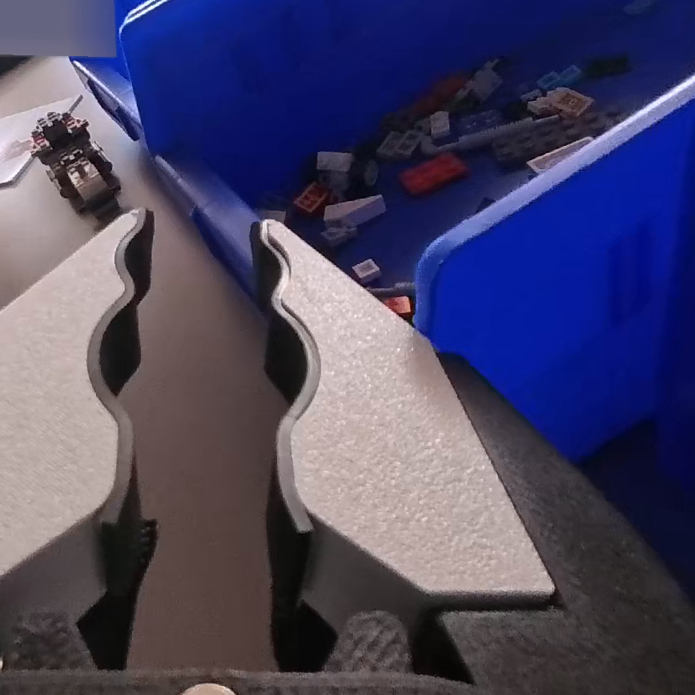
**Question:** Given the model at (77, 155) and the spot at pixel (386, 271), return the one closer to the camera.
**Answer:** the spot at pixel (386, 271)

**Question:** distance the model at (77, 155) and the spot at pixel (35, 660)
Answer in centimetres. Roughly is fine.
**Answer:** ~38 cm

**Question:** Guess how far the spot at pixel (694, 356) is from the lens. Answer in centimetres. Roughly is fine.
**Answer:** ~13 cm

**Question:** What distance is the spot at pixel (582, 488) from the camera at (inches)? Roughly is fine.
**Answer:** ~3 in

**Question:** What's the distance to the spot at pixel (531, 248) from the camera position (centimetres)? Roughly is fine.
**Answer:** ~11 cm

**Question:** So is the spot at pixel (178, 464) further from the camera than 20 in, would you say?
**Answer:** no

